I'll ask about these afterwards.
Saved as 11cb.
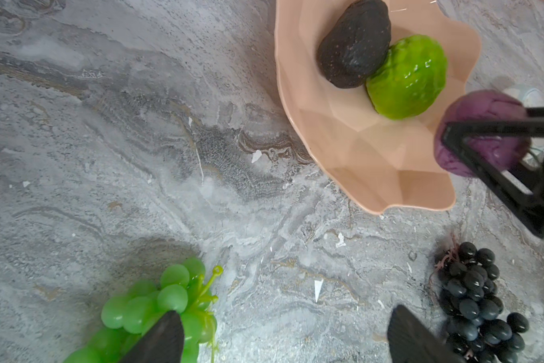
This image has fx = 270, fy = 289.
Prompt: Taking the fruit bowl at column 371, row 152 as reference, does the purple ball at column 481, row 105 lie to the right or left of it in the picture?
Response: right

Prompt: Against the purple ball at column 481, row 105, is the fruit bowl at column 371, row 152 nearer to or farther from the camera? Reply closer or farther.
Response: farther

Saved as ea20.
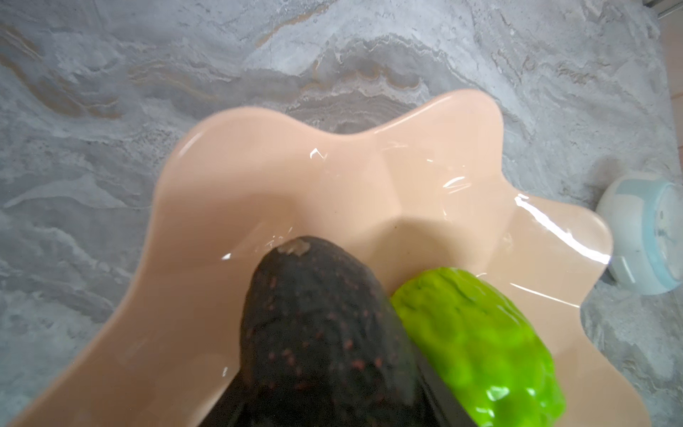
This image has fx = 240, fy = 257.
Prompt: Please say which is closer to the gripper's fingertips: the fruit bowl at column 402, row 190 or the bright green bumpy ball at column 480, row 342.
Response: bright green bumpy ball

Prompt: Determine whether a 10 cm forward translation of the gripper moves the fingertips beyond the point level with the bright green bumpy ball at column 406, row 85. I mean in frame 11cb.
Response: no

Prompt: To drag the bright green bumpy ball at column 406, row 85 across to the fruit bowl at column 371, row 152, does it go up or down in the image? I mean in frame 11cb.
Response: down

